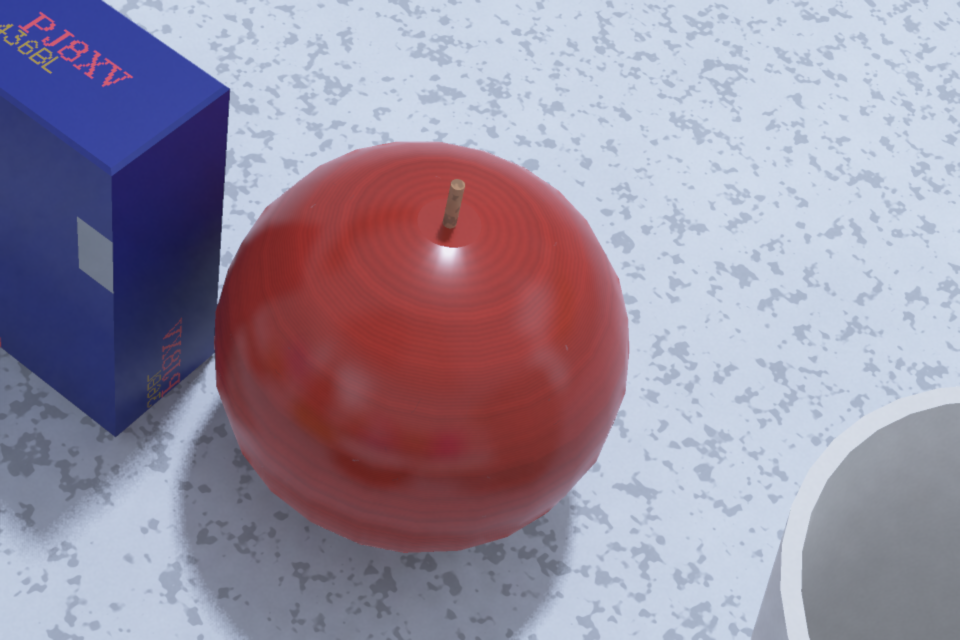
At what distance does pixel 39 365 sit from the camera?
1.160 ft

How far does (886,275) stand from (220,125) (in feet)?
0.59

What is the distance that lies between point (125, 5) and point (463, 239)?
6.52 inches

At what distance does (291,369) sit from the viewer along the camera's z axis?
300 mm

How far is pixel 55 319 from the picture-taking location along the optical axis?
336 mm

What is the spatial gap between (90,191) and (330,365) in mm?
51

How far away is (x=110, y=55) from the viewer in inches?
12.00

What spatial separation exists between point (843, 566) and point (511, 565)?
8.0 centimetres

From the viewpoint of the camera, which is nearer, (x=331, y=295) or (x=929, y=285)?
(x=331, y=295)

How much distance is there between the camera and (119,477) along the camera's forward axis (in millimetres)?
347

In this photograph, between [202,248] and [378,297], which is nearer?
[378,297]

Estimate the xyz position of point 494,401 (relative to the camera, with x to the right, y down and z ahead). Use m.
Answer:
(0.002, 0.014, 0.297)

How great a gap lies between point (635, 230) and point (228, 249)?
96 mm

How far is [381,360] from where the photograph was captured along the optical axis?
29.4 cm

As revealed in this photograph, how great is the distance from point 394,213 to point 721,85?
0.17 metres

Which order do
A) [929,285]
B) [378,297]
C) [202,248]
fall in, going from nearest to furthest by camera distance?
[378,297] → [202,248] → [929,285]

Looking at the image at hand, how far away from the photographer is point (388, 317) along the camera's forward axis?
0.29 m

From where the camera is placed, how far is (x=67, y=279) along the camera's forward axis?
1.057 ft

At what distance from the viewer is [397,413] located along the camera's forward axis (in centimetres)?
29.5

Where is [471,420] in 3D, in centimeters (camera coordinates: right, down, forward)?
(-0.1, 1.7, 29.6)

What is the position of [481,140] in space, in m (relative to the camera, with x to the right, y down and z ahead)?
(0.000, -0.044, 0.420)

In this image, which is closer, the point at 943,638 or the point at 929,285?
the point at 943,638

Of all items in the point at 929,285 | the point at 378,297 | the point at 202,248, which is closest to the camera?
the point at 378,297
